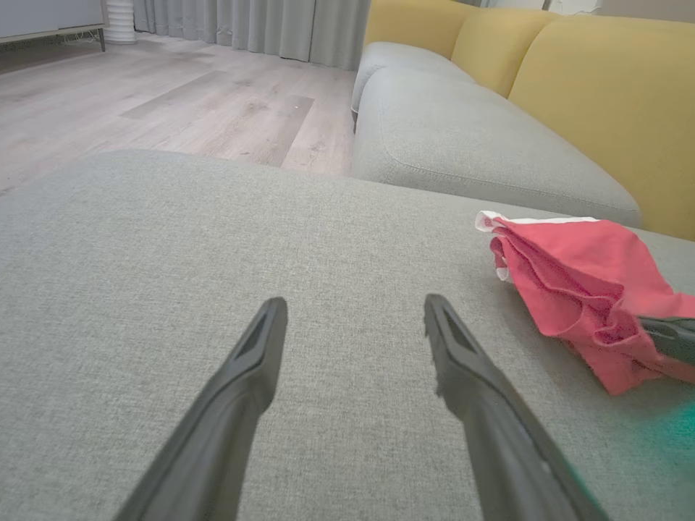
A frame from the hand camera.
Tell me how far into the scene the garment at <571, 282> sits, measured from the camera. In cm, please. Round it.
24 cm
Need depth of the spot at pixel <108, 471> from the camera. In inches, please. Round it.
6 in
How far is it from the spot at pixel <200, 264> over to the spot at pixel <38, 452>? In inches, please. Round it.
6 in
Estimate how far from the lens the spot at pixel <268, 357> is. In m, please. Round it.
0.08 m
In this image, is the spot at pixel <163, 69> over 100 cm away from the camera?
yes
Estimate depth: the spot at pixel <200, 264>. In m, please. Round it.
0.26 m
